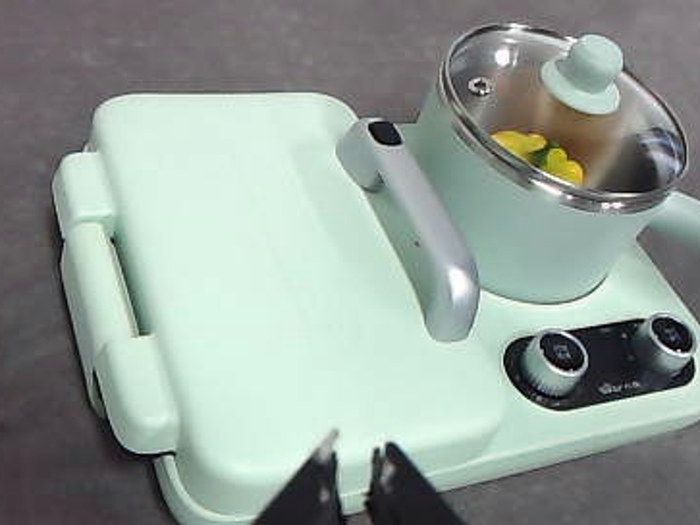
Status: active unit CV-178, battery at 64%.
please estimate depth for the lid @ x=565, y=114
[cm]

~49.7 cm.

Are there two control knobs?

Yes, there are two control knobs on the black panel.

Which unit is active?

The active unit is CV-178.

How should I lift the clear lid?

Grip its round knob and lift straight up.

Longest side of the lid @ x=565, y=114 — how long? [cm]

~15.2 cm.

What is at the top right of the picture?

It is a pale green pot with a clear lid.

